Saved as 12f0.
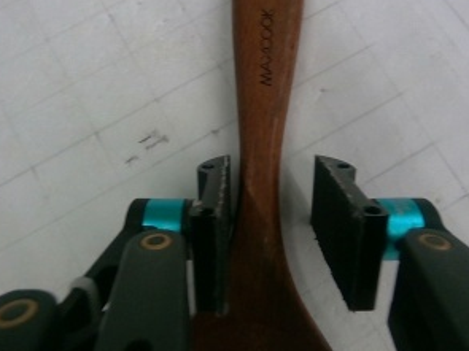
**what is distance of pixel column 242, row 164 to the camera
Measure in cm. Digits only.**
9

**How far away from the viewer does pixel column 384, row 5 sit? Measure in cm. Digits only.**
12

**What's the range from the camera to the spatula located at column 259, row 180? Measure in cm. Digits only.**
9

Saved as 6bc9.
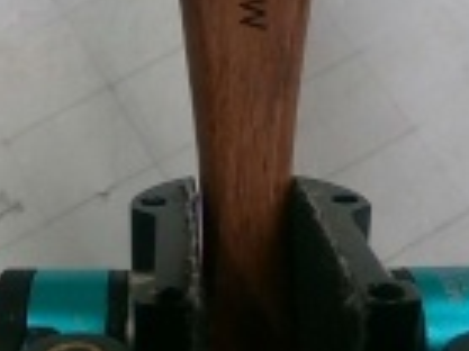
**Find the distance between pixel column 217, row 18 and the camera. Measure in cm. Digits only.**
9

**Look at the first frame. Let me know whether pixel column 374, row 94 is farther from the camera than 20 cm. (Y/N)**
N.

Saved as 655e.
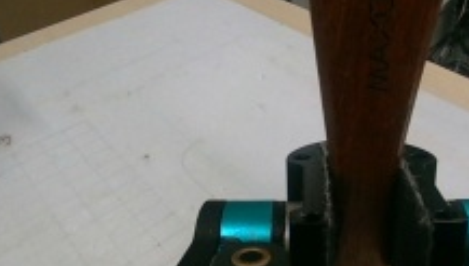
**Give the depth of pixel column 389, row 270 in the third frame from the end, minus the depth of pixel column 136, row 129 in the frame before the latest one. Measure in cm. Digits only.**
-5

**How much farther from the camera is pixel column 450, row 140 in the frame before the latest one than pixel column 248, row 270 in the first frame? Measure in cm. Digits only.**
6

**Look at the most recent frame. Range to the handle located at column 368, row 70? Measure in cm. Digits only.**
7

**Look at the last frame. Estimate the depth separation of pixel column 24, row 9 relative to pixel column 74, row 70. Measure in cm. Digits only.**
131

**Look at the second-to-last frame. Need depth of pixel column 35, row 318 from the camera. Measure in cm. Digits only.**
8

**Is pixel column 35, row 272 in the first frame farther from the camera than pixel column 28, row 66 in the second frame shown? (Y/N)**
N.

